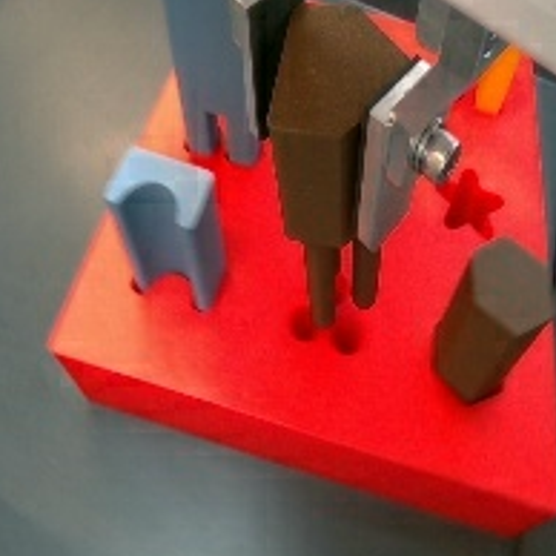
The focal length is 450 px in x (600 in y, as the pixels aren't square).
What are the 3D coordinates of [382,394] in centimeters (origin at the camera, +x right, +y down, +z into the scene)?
(4.7, 3.9, 20.0)

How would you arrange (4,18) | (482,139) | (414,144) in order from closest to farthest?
(414,144)
(482,139)
(4,18)

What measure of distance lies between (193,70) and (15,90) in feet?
0.69

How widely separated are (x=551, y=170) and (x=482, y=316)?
0.21 metres

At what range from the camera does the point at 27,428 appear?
247 millimetres

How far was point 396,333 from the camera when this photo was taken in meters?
0.21

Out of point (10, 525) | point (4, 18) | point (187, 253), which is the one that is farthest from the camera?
point (4, 18)

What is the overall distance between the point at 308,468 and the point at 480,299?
113 mm

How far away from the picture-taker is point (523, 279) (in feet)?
0.53

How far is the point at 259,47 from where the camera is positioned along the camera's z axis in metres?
0.14

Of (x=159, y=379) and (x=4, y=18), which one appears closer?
(x=159, y=379)

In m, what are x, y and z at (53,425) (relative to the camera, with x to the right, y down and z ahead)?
(-0.120, 0.059, 0.247)

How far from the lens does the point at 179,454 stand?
9.47 inches

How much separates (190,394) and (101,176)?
0.17 metres

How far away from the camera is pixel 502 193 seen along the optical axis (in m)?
0.24

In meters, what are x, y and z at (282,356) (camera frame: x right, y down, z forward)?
(0.002, 0.027, 0.207)

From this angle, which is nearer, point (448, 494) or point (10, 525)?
point (448, 494)

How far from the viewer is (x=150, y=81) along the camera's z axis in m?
0.35

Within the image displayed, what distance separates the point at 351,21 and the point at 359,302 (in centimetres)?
8.9

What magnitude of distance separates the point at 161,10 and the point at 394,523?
0.35 meters

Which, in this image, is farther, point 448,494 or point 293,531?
point 293,531

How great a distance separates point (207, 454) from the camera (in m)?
0.24

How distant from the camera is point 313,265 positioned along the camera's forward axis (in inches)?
6.47
